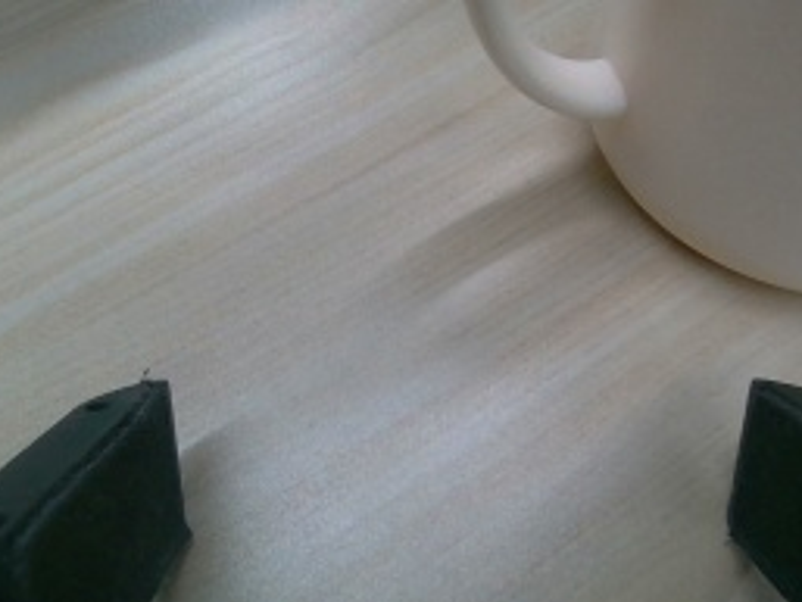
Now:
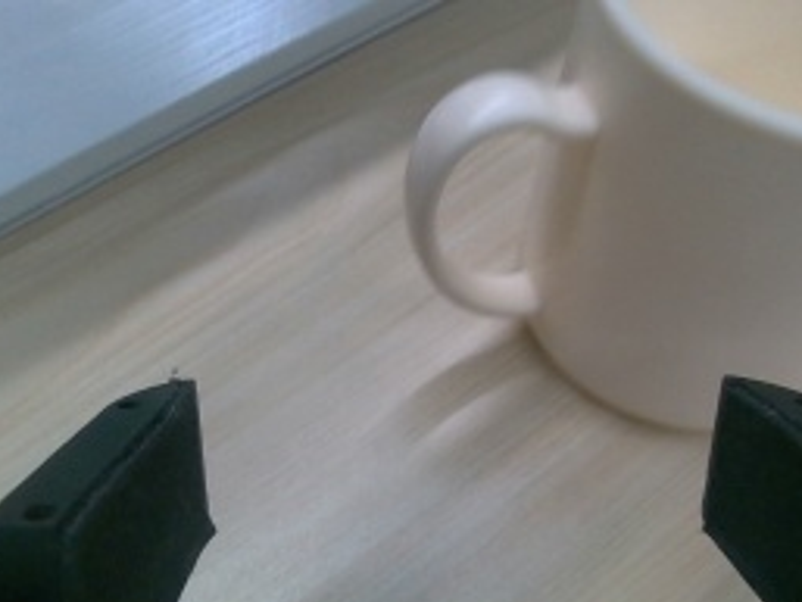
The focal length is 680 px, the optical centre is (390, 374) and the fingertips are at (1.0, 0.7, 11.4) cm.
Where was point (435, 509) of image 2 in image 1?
[457, 392]
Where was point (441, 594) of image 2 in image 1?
[462, 510]
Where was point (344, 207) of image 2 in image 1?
[346, 3]
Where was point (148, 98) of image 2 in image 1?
out of view
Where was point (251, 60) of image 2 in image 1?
out of view
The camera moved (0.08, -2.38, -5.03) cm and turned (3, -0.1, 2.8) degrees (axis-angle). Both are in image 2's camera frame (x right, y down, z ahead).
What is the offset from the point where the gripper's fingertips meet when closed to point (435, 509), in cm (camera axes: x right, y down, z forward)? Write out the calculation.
Same point in image 1: (457, 392)
Lens distortion: small
With the camera's turn undone = (457, 392) rotated by (-3, 0.1, -2.8) degrees = (460, 424)
Disparity in y = 424 − 509 = -85 px
Pixels from centre = 424 − 374 = 50 px
Depth = (focal length × move down − pixels from centre × move ahead) / disparity = (680 × (-2.38) − 50 × (-5.03)) / (-85) = (-1618.4 − (-251.5)) / (-85) = -1366.9 / (-85) = 16.1 cm
Right of the camera = (x − centre x) × depth / focal length = (435 − 390) × 16.1 / 680 = 1.1 cm
Down from the camera = (y − centre y) × depth / focal length = (509 − 374) × 16.1 / 680 = 3.2 cm
Offset = (right, down, depth) − fingertips = (1.1, 3.2, 16.1) − (1.0, 0.7, 11.4) = (0.1, 2.5, 4.7) cm
Between the fingers? no
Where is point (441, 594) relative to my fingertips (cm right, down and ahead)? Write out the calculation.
Same point in image 1: (462, 510)
Lens distortion: small
With the camera's turn undone = (462, 510) rotated by (-3, 0.1, -2.8) degrees = (472, 544)
Disparity in y = 544 − 594 = -50 px
Pixels from centre = 544 − 374 = 170 px
Depth = (focal length × move down − pixels from centre × move ahead) / disparity = (680 × (-2.38) − 170 × (-5.03)) / (-50) = (-1618.4 − (-855.1)) / (-50) = -763.3 / (-50) = 15.3 cm
Right of the camera = (x − centre x) × depth / focal length = (441 − 390) × 15.3 / 680 = 1.1 cm
Down from the camera = (y − centre y) × depth / focal length = (594 − 374) × 15.3 / 680 = 5.0 cm
Offset = (right, down, depth) − fingertips = (1.1, 5.0, 15.3) − (1.0, 0.7, 11.4) = (0.1, 4.3, 3.9) cm
Between the fingers? no
